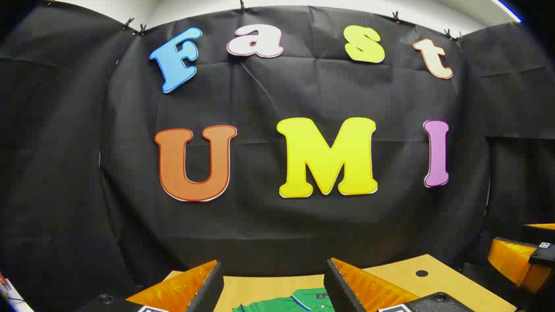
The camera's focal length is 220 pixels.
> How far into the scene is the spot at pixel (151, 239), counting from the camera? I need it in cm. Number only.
64.3
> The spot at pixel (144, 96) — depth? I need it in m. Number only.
0.685
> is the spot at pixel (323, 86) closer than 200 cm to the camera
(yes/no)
yes
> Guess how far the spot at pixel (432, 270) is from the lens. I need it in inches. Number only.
20.4
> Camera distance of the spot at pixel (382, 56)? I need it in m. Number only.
0.726
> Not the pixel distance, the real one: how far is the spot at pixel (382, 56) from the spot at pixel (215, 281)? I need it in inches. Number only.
38.4
